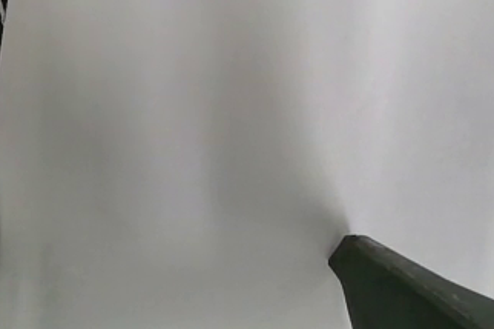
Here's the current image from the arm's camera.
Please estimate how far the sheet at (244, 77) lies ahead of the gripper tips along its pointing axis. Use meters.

About 0.037 m, forward only.

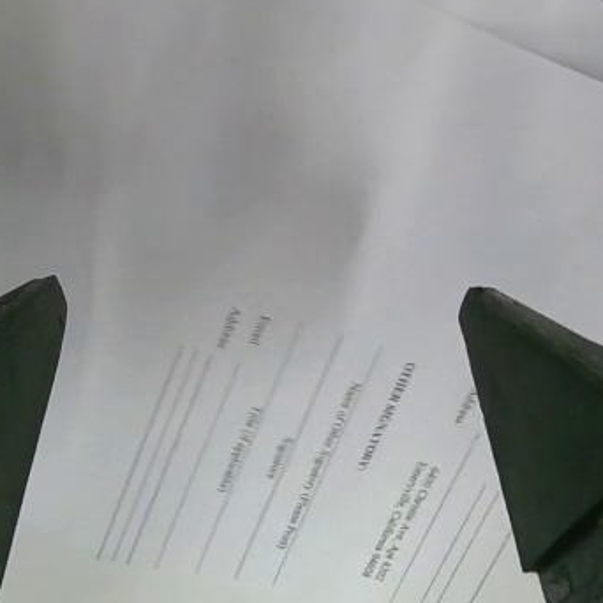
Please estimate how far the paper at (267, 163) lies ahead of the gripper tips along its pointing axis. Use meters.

About 0.046 m, forward only.

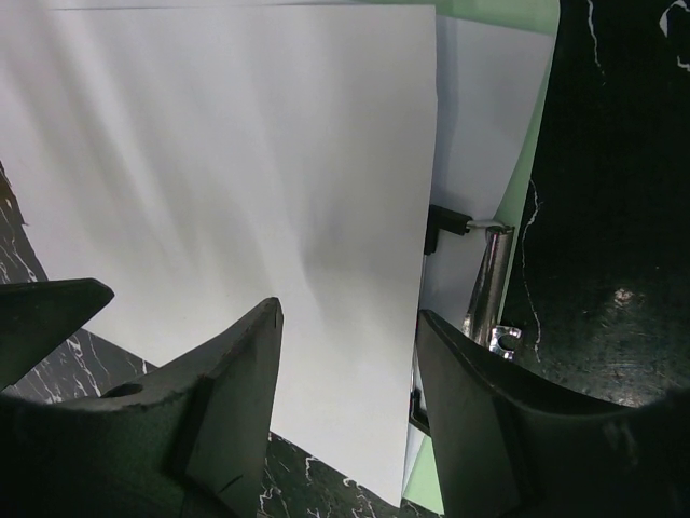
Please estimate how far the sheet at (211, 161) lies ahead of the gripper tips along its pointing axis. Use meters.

About 0.064 m, forward only.

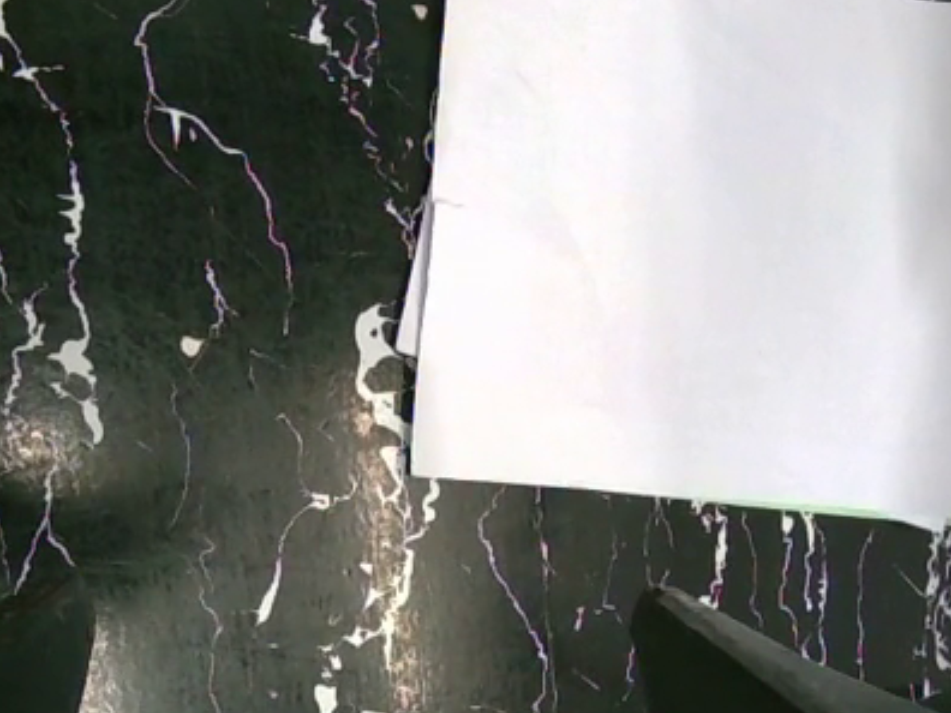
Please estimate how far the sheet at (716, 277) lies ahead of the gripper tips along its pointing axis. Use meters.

About 0.204 m, forward only.

